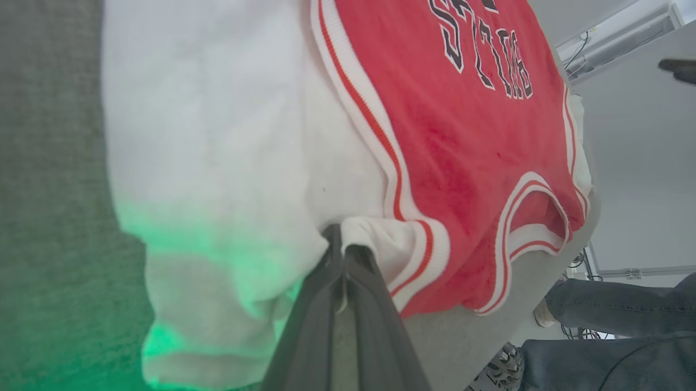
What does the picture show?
A gripper is pinching the edge of a red and white sports jersey next to white cloth, with someone's jean-clad legs in the background.

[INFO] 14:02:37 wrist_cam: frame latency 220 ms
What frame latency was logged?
220 ms

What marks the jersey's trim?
The white trim has a red stripe running along it.

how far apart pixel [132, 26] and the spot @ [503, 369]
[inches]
~26.3 inches

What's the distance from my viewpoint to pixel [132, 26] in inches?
Depth: 2.7 inches.

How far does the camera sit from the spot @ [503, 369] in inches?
Roughly 19.2 inches.

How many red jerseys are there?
There is one red jersey.

